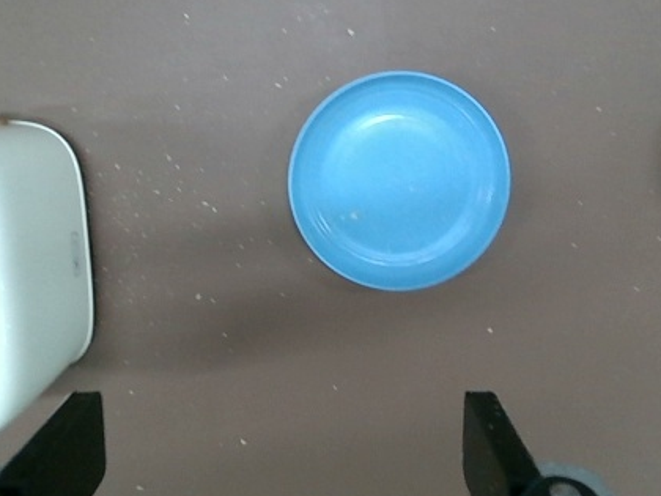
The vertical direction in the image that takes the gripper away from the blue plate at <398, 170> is down.
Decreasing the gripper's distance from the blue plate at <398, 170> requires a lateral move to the right.
